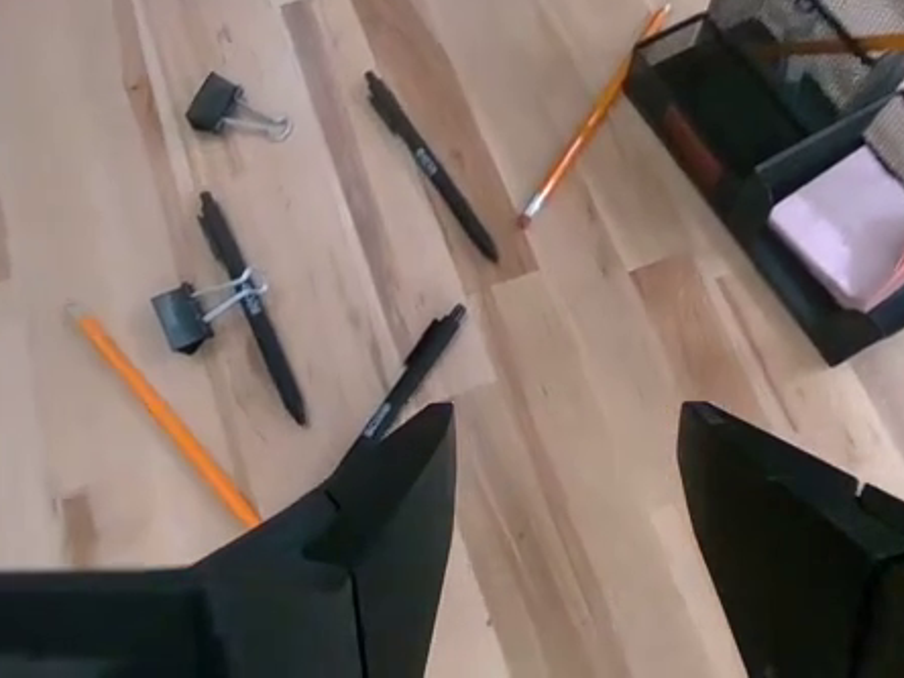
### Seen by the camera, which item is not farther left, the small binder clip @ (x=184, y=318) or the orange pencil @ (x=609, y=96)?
The orange pencil.

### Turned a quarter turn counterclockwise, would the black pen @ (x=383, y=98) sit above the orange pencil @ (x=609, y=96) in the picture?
No.

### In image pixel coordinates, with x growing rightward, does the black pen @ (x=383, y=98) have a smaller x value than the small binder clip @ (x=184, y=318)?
No.

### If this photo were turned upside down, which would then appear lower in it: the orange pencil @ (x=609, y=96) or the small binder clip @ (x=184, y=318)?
The orange pencil.

